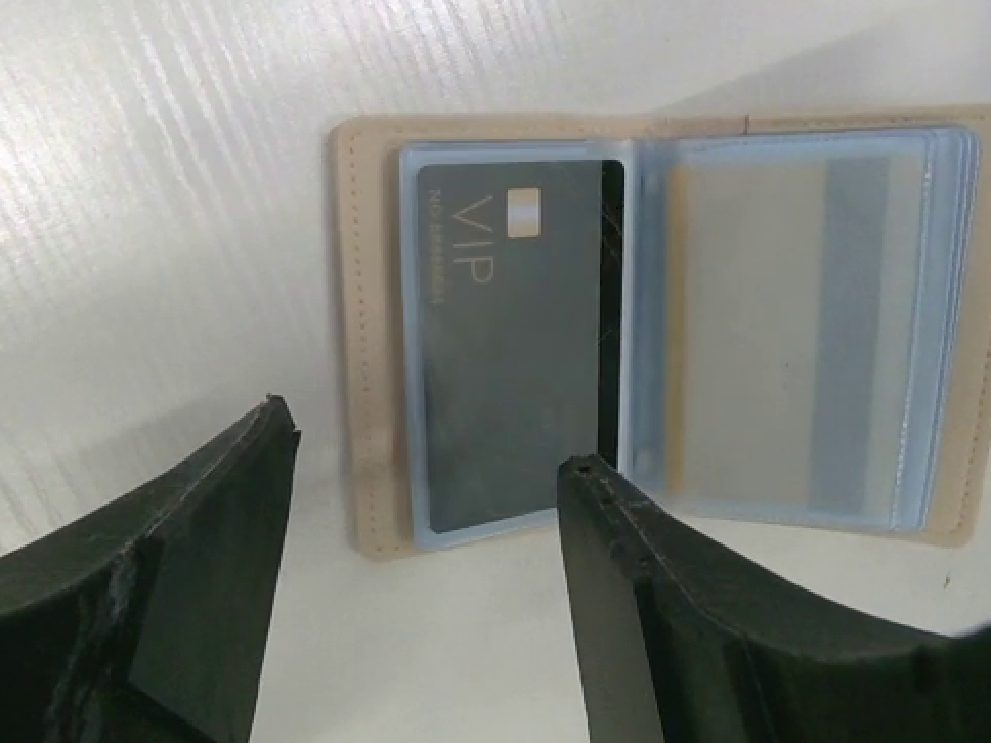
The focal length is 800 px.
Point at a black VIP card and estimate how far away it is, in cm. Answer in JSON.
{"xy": [519, 275], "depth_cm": 18.4}
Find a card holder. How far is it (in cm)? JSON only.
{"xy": [817, 275], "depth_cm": 18.1}
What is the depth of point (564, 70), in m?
0.186
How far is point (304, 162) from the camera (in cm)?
17.3
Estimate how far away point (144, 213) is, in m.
0.165
